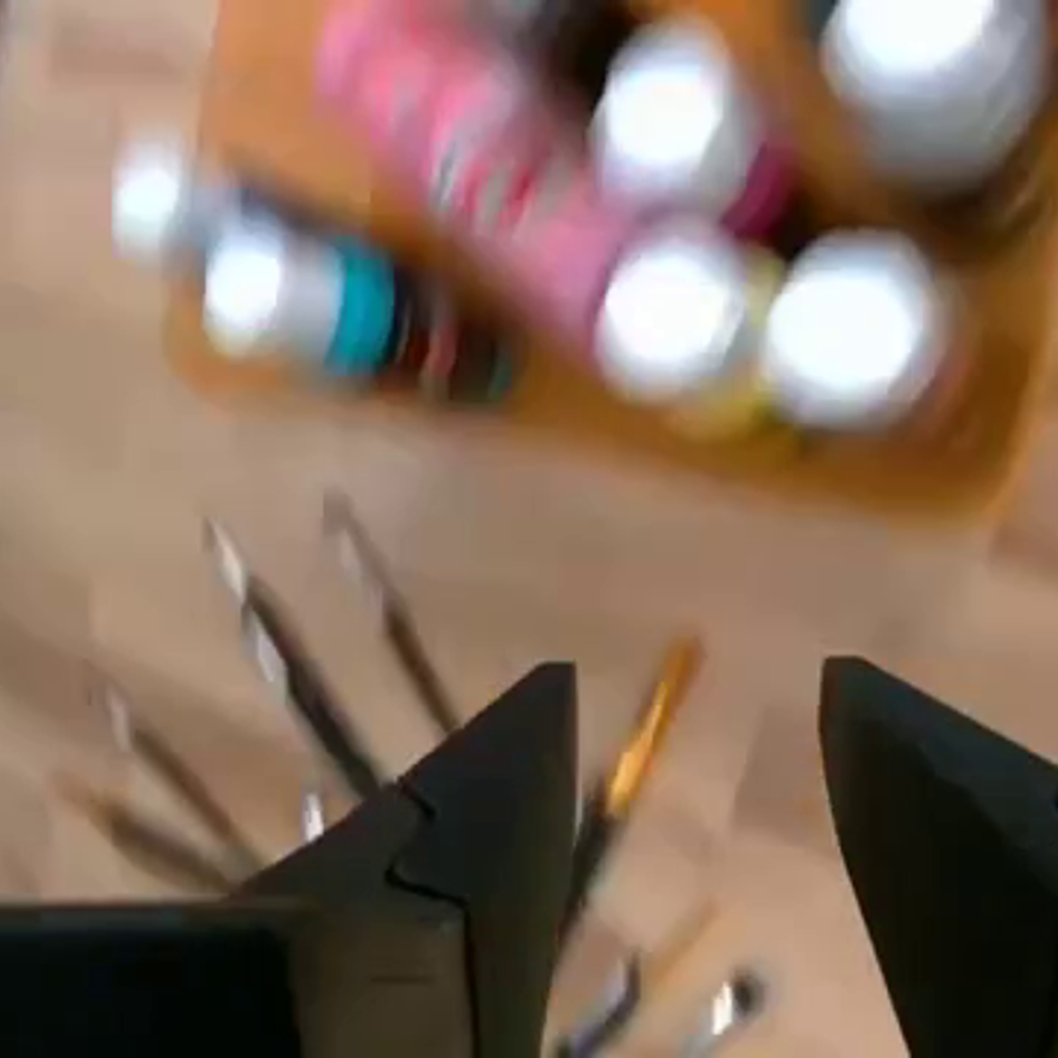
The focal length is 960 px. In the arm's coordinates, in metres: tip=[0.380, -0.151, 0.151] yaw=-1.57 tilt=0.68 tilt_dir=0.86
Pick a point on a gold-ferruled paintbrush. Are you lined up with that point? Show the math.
Gold-ferruled paintbrush: at (615, 792)
Where the gripper would land if lowered straight down: (986, 634)
Gap right in the image ≈ -0.104 m
Gap up in the image ≈ -0.050 m
Image right, in the arm's axes = (cos(yaw), sin(yaw)) = (cos(-1.57), sin(-1.57)) = (0.001, -1.000)
Image up, in the arm's axes = (-sin(yaw), cos(yaw)) = (1.000, 0.001)
Move = gap right * image right + gap up * image up = -0.104 * (0.001, -1.000) + (-0.050) * (1.000, 0.001) = (-0.050, 0.104) m
Goal = tip + move = (0.380, -0.151) + (-0.050, 0.104) = (0.330, -0.047) m
Length of the move = sqrt((-0.050)^2 + 0.104^2) = 0.115 m
Lined up (within 0.02 m)? 0.115 >= 0.02, so no
